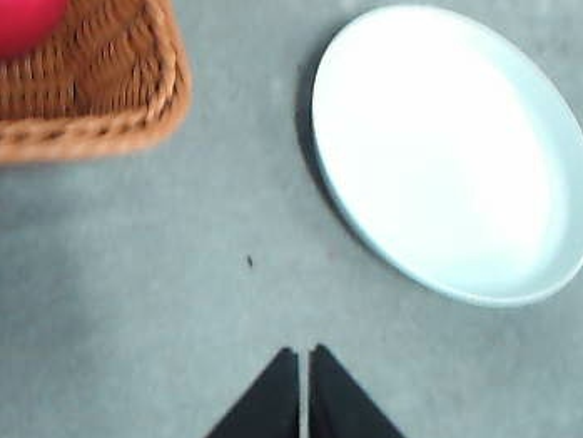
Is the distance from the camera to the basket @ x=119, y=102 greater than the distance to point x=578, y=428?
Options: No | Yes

No

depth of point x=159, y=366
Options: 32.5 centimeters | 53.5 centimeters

32.5 centimeters

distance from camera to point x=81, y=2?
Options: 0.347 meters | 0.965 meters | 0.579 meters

0.347 meters

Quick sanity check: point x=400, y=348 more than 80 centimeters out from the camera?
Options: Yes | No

No

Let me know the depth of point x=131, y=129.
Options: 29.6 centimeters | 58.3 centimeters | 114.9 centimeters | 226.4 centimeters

29.6 centimeters

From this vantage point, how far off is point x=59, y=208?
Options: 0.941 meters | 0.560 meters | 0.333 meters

0.333 meters

